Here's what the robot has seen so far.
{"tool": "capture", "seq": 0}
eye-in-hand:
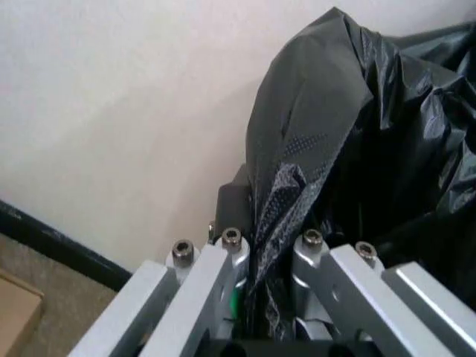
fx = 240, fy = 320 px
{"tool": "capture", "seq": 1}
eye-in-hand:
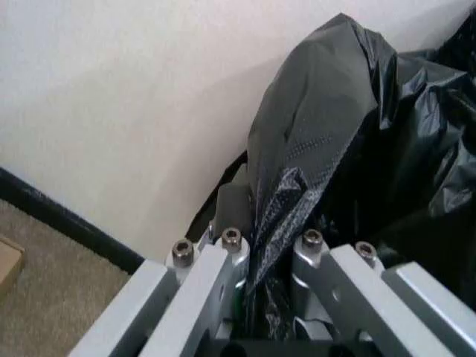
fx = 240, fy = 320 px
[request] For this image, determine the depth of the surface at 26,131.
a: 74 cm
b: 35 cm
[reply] b
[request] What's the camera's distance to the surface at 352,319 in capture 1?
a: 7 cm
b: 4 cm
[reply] a
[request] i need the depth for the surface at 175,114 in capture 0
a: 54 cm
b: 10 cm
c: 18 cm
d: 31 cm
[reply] d
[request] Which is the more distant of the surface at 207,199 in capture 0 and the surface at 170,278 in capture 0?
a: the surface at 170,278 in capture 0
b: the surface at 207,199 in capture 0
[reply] b
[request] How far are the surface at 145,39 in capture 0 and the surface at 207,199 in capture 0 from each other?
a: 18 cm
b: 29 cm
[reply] a
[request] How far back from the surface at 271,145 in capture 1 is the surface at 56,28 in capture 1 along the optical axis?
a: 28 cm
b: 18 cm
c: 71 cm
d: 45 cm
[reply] b
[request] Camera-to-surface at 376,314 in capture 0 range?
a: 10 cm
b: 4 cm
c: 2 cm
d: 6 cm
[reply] d
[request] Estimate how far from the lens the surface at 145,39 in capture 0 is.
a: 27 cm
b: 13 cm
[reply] a
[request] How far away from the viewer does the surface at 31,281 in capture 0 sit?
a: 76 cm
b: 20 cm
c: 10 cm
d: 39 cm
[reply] d
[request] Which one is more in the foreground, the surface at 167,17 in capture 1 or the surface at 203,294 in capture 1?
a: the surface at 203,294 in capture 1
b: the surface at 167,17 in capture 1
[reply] a
